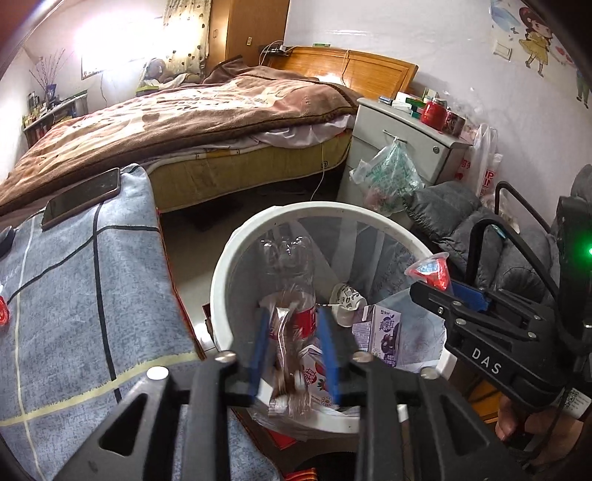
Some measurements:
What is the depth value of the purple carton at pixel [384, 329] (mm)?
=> 235
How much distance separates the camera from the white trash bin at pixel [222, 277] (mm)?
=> 181
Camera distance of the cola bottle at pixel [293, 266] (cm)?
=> 21.0
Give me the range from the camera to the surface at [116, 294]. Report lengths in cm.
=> 14.9
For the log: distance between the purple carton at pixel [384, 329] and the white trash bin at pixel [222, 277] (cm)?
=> 18.3
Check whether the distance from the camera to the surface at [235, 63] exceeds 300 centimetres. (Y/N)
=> N
